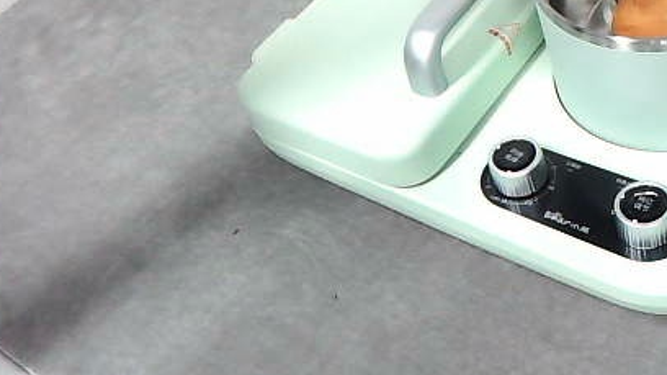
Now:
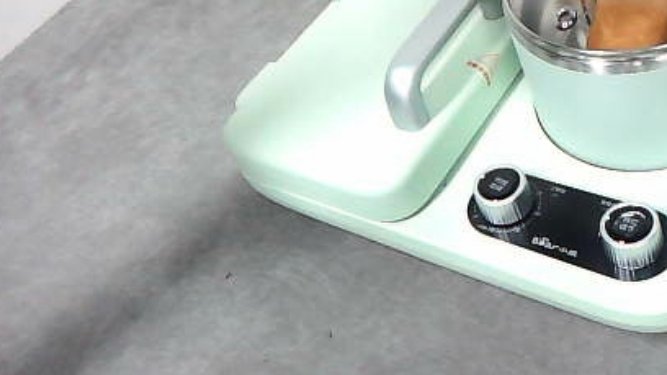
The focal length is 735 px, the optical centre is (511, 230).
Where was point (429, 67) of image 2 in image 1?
[450, 33]
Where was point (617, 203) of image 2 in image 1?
[632, 182]
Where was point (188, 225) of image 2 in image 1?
[198, 179]
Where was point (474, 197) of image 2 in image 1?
[489, 167]
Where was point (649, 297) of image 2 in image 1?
[659, 278]
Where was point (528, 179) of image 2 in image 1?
[544, 152]
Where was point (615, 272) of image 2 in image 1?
[626, 251]
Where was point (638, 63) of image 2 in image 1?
[664, 42]
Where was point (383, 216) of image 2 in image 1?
[395, 182]
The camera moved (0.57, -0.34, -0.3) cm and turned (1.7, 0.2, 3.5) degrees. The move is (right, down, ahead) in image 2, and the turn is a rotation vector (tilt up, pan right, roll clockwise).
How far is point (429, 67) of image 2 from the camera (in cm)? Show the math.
Same point in image 1: (450, 33)
Lens distortion: small
With the camera's turn undone = (450, 33) rotated by (-1.7, -0.2, -3.5) degrees = (437, 60)
Parallax in x = 437 - 429 = 8 px, too small to triangulate
Estimated depth ≈ 45.8 cm
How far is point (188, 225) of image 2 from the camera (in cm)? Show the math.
Same point in image 1: (198, 179)
Lens distortion: small
With the camera's turn undone = (198, 179) rotated by (-1.7, -0.2, -3.5) degrees = (193, 220)
Parallax in x = 193 - 188 = 5 px, too small to triangulate
Estimated depth ≈ 58.8 cm
